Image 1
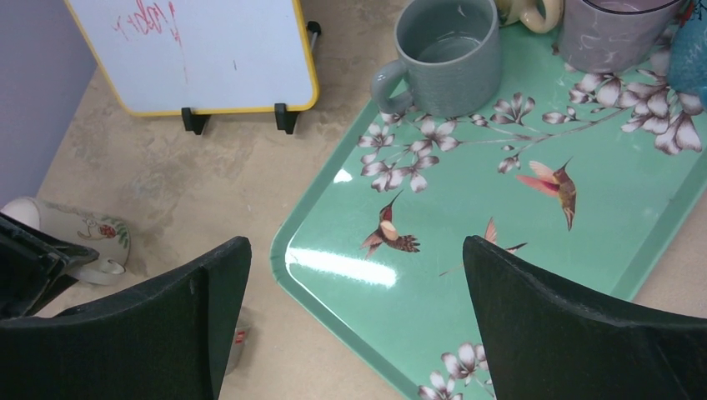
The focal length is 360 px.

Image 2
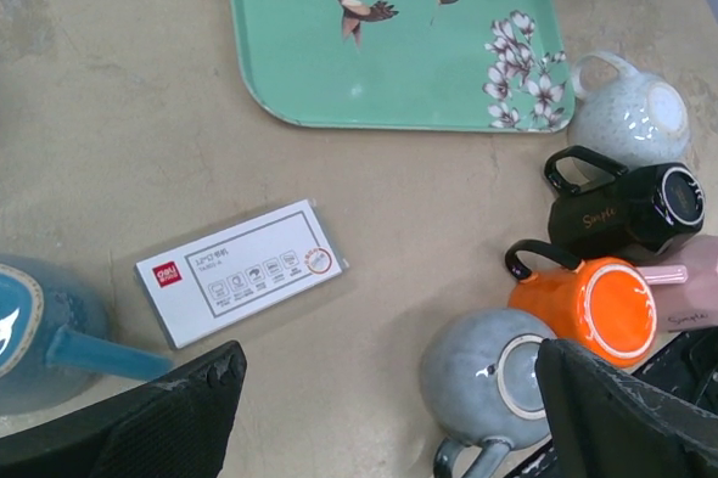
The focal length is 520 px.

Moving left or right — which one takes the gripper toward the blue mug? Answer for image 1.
Right.
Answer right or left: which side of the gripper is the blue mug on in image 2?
Left.
